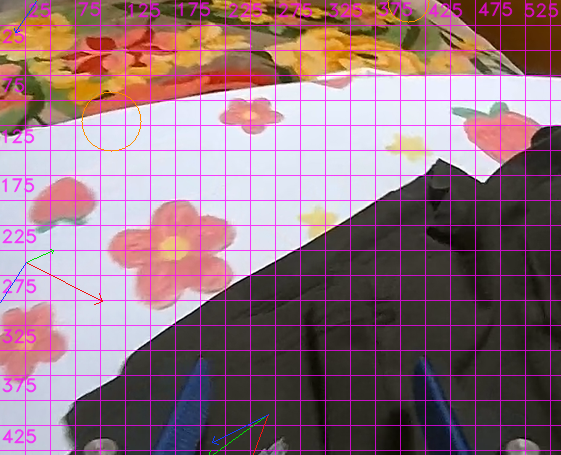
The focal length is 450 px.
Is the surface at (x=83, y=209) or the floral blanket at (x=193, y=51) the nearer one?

The surface at (x=83, y=209).

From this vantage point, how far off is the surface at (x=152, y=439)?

7.9 cm.

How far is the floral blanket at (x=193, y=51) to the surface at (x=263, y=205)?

75.3 cm.

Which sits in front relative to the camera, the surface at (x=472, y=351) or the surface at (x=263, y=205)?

The surface at (x=472, y=351).

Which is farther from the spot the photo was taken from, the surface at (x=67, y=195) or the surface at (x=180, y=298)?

The surface at (x=67, y=195).

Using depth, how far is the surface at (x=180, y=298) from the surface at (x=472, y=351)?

11.5 cm.

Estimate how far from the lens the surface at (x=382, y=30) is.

98.9 cm.

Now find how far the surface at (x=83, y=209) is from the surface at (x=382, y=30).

97.5 cm.

